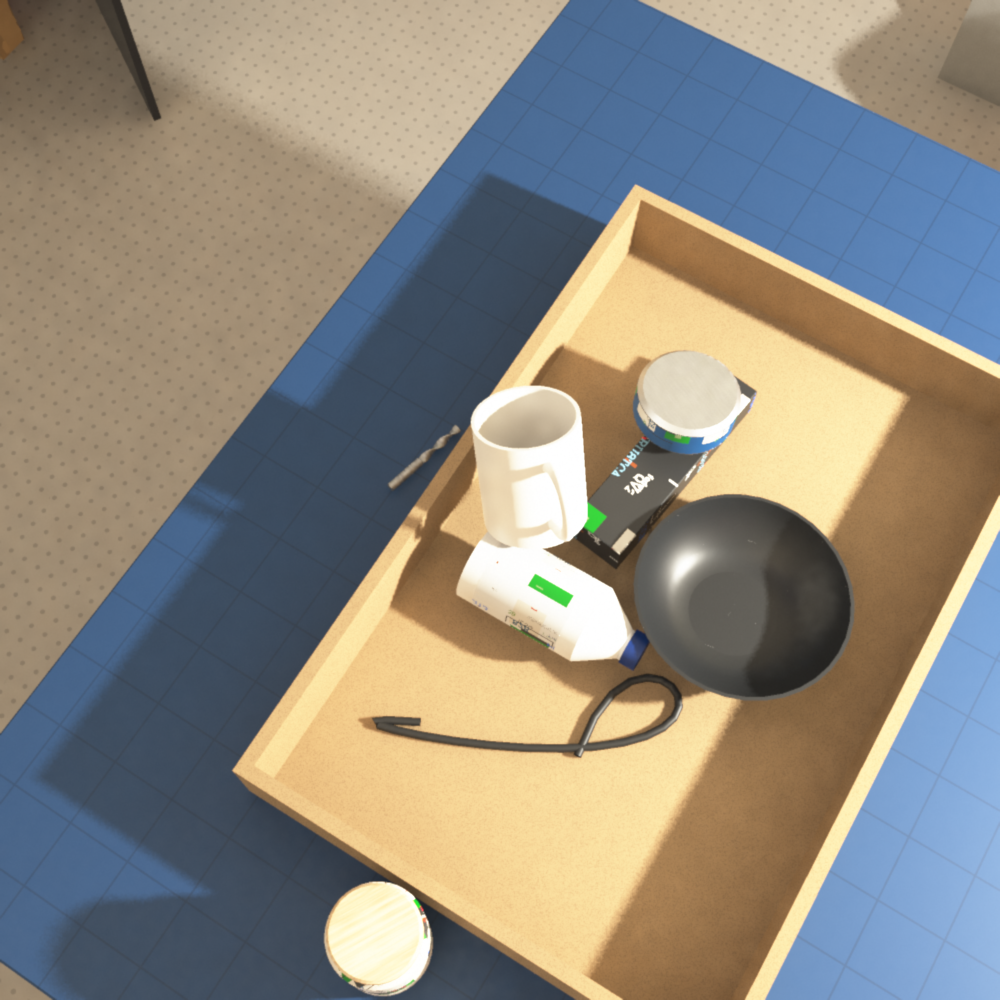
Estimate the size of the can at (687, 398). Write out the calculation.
Real span: about 8.8 cm
Endpoints: (674, 452), (699, 352)
Apparent span = sqrt((699 - 674)^2 + (452 - 352)^2) = 103 px
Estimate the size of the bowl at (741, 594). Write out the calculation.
Real span: about 17.2 cm
Endpoints: (665, 518), (822, 675)
Apparent span = sqrt((822 - 665)^2 + (675 - 518)^2) = 222 px
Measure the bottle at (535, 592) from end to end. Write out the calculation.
Real span: about 15.3 cm
Endpoints: (471, 555), (642, 654)
Apparent span = sqrt((642 - 471)^2 + (654 - 555)^2) = 198 px
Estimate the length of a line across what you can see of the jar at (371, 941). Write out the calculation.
Real span: about 6.9 cm
Endpoints: (329, 959), (426, 920)
Apparent span = sqrt((426 - 329)^2 + (959 - 920)^2) = 105 px
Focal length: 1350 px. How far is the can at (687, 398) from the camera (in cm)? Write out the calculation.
Distance = focal length * real span / apparent span = 1350 * 8.8 / 103 = 115.3 cm
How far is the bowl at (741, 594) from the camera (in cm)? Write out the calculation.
Distance = focal length * real span / apparent span = 1350 * 17.2 / 222 = 104.6 cm
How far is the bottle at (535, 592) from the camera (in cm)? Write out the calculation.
Distance = focal length * real span / apparent span = 1350 * 15.3 / 198 = 104.3 cm
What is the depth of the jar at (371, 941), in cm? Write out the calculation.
Distance = focal length * real span / apparent span = 1350 * 6.9 / 105 = 88.7 cm
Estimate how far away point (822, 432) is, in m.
1.168
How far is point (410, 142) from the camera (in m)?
2.401
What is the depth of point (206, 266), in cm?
229.8
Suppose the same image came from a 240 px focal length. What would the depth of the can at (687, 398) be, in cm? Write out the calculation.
Distance = focal length * real span / apparent span = 240 * 8.8 / 103 = 20.5 cm
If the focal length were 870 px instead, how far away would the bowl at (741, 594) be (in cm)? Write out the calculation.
Distance = focal length * real span / apparent span = 870 * 17.2 / 222 = 67.4 cm
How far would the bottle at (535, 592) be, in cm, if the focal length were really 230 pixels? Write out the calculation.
Distance = focal length * real span / apparent span = 230 * 15.3 / 198 = 17.8 cm
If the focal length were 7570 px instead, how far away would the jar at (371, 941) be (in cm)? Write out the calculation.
Distance = focal length * real span / apparent span = 7570 * 6.9 / 105 = 497.5 cm
